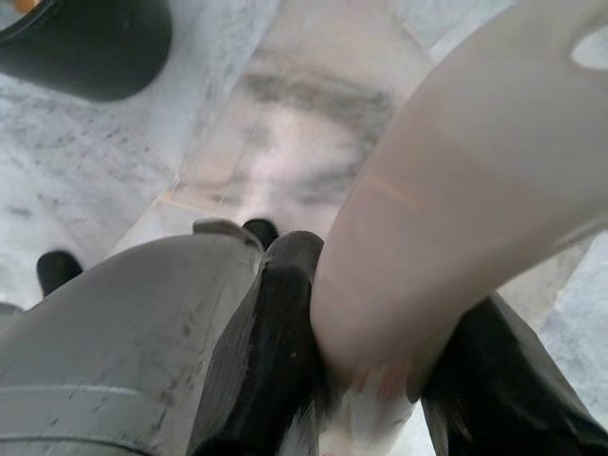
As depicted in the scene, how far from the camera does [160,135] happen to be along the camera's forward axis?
621 millimetres

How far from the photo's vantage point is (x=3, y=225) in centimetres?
63.6

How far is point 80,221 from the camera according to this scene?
24.90 inches

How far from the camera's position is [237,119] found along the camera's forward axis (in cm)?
62.0

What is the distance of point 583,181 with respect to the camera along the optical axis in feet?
0.25

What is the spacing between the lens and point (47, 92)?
615 mm

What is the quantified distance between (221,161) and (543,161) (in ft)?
1.91

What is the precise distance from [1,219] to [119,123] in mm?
256

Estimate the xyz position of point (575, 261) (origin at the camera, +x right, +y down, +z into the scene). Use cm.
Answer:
(44.4, 6.4, 63.1)

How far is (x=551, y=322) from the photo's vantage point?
25.33 inches

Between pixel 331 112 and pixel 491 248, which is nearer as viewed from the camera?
pixel 491 248

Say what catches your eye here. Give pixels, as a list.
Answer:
- broader white handle (457,199)

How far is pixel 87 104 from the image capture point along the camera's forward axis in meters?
0.62

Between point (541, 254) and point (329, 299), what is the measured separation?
0.05m

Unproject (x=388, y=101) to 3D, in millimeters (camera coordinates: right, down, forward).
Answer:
(134, -195, 617)

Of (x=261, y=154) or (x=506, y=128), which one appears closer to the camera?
(x=506, y=128)

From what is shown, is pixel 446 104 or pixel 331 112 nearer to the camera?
pixel 446 104

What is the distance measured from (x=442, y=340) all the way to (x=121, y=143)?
65.7 cm
